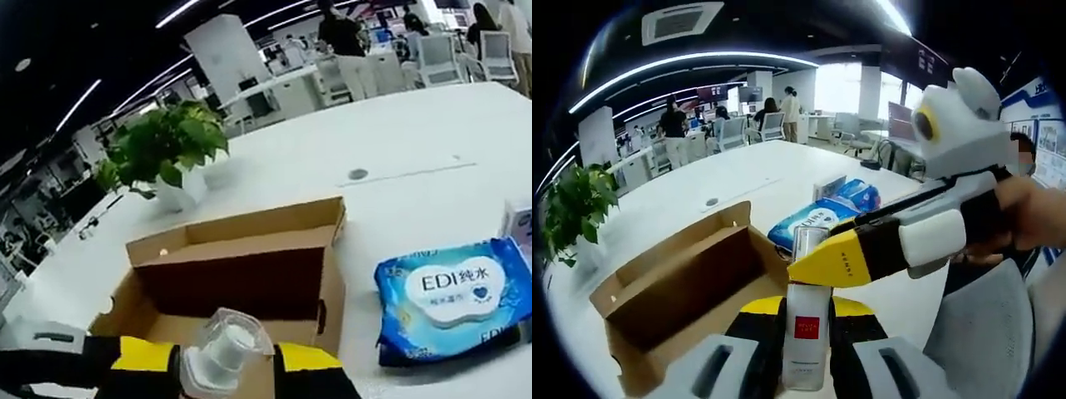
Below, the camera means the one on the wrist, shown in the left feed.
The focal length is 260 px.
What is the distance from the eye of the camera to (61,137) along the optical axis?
14.438ft

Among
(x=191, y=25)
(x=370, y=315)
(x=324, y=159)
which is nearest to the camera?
(x=370, y=315)

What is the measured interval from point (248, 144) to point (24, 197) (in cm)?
585.7

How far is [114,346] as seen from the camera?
0.367ft

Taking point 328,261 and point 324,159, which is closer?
point 328,261

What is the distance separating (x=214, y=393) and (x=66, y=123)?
6.42 m

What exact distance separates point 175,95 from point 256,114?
2.13m

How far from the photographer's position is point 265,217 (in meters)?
0.42

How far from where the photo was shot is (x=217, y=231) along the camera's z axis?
455 mm

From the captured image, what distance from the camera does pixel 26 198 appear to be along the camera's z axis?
3868 millimetres

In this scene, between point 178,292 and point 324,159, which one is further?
point 324,159

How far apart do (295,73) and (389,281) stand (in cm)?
346.1

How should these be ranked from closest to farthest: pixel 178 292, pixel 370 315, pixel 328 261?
pixel 328 261
pixel 370 315
pixel 178 292

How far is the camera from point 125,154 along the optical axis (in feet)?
1.74

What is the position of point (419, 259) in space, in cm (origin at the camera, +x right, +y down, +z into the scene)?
(16.0, 5.5, 22.9)

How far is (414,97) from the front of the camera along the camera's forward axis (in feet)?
2.45

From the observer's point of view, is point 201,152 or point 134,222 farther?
point 134,222

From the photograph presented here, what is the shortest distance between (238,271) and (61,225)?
5.45 m

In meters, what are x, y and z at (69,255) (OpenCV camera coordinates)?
(-0.855, 0.226, 0.881)

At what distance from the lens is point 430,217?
31.7 cm

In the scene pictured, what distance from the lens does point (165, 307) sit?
363mm

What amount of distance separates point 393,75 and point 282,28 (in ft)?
13.04

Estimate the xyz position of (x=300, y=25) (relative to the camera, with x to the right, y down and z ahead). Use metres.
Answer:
(0.938, -4.049, 5.016)
